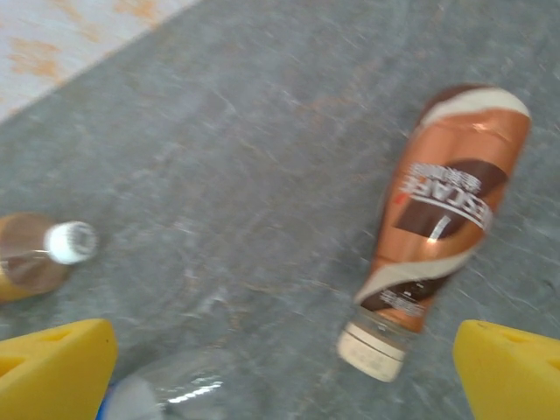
**Question:** Rotate the picture 270 degrees clockwise. Does the brown bottle @ <453, 171> end up above or below the white cap @ <71, 242>? Format: JSON
**Answer:** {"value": "above"}

**Question:** Coming at the white cap @ <71, 242> from the same side as the brown bottle @ <453, 171>: is that the left or right in the camera image? Format: JSON
**Answer:** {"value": "right"}

